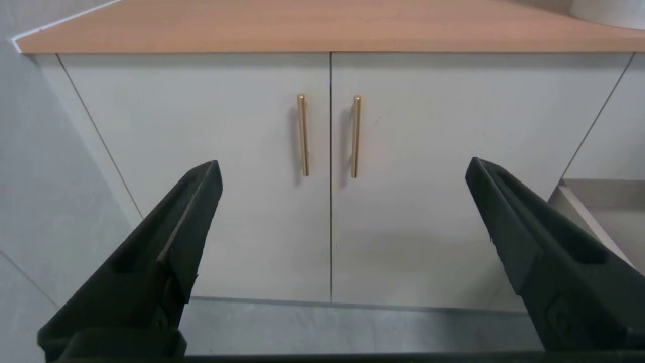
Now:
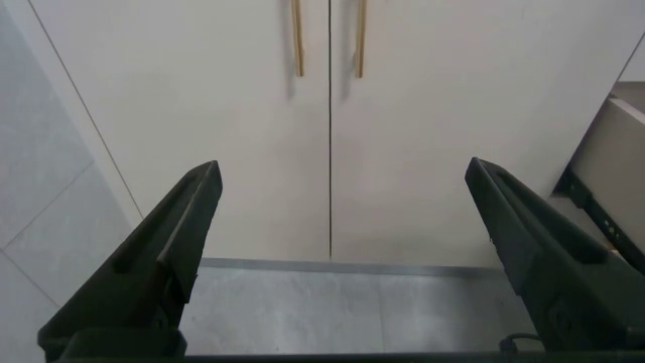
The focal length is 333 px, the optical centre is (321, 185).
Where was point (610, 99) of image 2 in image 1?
[560, 186]
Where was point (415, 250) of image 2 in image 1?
[404, 293]
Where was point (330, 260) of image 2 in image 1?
[330, 300]
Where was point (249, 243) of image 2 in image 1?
[260, 286]
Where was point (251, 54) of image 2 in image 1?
[266, 155]
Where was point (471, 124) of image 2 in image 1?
[447, 204]
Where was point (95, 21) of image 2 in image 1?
[140, 131]
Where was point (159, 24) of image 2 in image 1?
[192, 134]
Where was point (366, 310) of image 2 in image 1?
[361, 342]
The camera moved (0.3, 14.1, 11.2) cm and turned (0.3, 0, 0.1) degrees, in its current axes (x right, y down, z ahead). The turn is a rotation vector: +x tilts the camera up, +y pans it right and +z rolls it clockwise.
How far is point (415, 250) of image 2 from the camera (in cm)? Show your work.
Same point in image 1: (404, 293)
Lens distortion: small
Without the rotation = (404, 293) rotated by (-0.3, 0, -0.1) degrees = (404, 295)
Shift in y = 295 - 250 = 45 px
Pixels from centre = 295 - 185 = 110 px
Depth = (focal length * move down - pixels from centre * move ahead) / shift = (333 * 14.1 - 110 * 11.2) / 45 = (4695.3 - 1232) / 45 = 3463.3 / 45 = 77.0 cm
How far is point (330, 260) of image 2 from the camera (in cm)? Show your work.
Same point in image 1: (330, 300)
Lens distortion: small
Without the rotation = (330, 300) rotated by (-0.3, 0, -0.1) degrees = (330, 302)
Shift in y = 302 - 260 = 42 px
Pixels from centre = 302 - 185 = 117 px
Depth = (focal length * move down - pixels from centre * move ahead) / shift = (333 * 14.1 - 117 * 11.2) / 42 = (4695.3 - 1310.4) / 42 = 3384.9 / 42 = 80.6 cm
